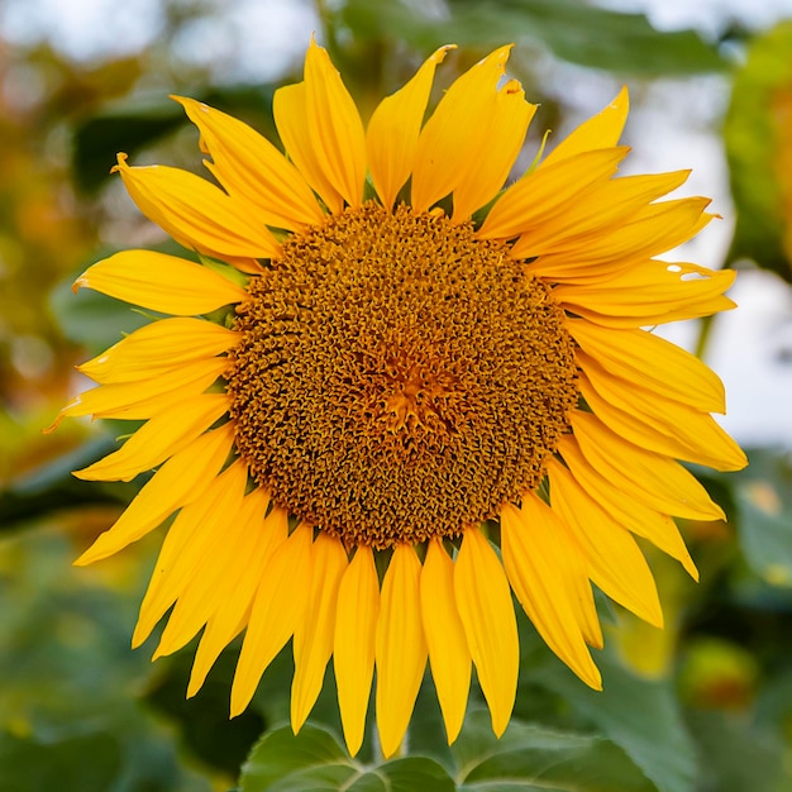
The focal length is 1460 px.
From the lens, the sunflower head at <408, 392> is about 47.1 centimeters away.
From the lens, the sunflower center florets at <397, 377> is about 47.1 centimeters away.
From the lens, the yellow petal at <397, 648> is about 46.3 centimeters away.
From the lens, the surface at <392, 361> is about 46.9 centimeters away.
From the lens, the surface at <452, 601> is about 47.3 centimeters away.
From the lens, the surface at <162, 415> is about 45.7 centimeters away.
